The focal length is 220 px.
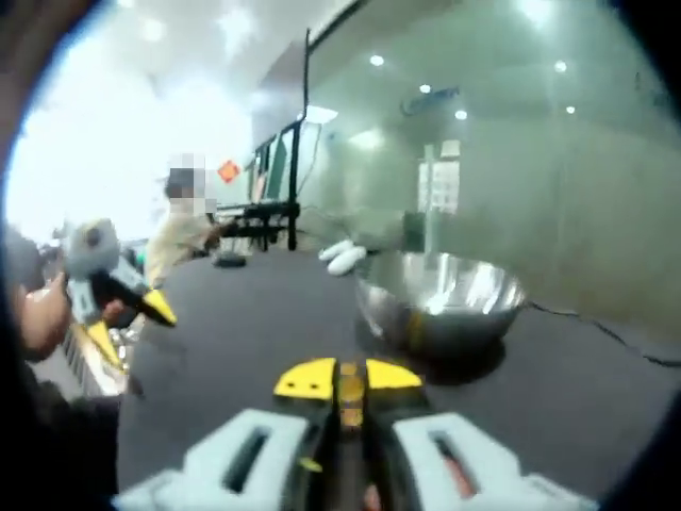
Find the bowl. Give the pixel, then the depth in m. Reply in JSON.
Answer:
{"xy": [442, 302], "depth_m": 0.282}

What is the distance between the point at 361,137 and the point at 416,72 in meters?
0.389

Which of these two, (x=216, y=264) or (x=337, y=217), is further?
(x=337, y=217)

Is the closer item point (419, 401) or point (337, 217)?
point (419, 401)

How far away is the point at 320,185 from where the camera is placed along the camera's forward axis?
1.237 metres

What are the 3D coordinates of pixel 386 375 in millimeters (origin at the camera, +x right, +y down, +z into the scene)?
(17, 52, 89)

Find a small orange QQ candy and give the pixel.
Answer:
[349, 395]

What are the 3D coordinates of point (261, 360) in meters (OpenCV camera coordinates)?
(-0.094, 0.110, 0.208)

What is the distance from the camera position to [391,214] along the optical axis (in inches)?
31.93

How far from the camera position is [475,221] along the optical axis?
52.9 cm

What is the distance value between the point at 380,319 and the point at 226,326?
0.212 metres

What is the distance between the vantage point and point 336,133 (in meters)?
1.029

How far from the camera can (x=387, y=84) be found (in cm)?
68.1

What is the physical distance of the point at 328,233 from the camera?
122.8 centimetres

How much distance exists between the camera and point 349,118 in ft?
3.022

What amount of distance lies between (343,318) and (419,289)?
117 millimetres

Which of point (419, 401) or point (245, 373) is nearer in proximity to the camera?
point (419, 401)

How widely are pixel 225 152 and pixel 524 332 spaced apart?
13.322ft

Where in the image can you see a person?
[183,231]

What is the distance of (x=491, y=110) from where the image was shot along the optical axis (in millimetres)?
404
